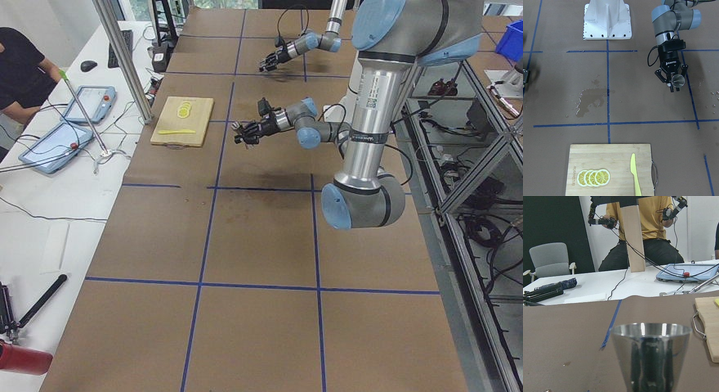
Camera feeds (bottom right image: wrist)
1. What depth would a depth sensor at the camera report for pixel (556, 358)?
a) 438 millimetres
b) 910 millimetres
a)
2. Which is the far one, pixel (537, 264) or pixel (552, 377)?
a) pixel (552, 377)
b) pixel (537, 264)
b)
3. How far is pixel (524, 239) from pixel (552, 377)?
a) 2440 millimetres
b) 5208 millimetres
a)
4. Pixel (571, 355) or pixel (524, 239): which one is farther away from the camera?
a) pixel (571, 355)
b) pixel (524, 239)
b)
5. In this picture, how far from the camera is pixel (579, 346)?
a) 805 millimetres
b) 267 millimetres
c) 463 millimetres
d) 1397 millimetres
c)
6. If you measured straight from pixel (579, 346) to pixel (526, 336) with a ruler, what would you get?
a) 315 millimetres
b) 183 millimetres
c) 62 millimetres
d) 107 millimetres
b)
